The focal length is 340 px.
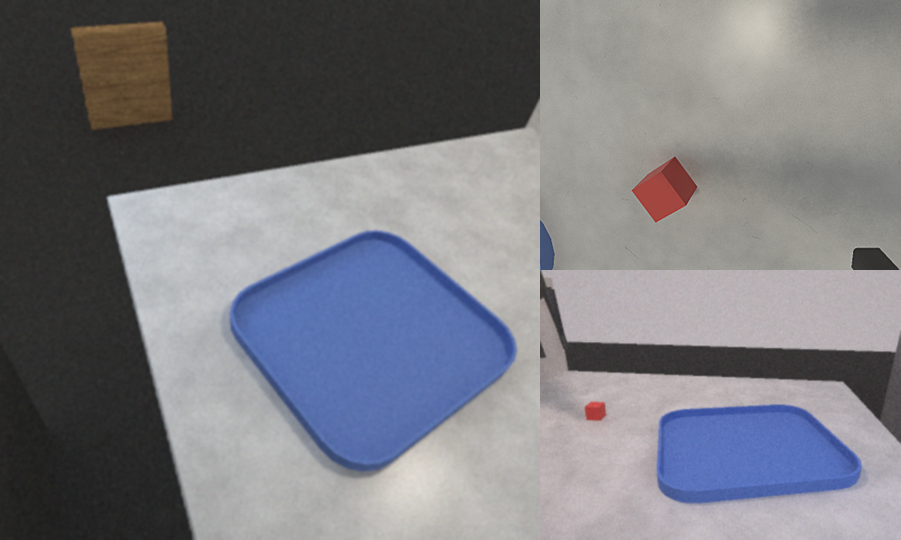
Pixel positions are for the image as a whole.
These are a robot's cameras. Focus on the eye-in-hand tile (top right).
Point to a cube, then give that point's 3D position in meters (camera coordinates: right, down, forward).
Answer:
(665, 190), at (-0.038, 0.038, 0.228)

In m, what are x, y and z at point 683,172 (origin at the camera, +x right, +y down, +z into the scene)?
(-0.028, 0.028, 0.249)

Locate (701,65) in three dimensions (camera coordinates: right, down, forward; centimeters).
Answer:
(-1.3, -4.7, 22.7)

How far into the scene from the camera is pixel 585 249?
0.30 m

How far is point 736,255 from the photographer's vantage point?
267mm

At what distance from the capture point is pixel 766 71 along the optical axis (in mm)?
219

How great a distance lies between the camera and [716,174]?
0.817ft

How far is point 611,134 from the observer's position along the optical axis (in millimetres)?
257

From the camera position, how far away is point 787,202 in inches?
9.61

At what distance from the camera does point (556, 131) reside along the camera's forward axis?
268 millimetres

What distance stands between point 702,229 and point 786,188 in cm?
7.4

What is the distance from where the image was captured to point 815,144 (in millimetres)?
227
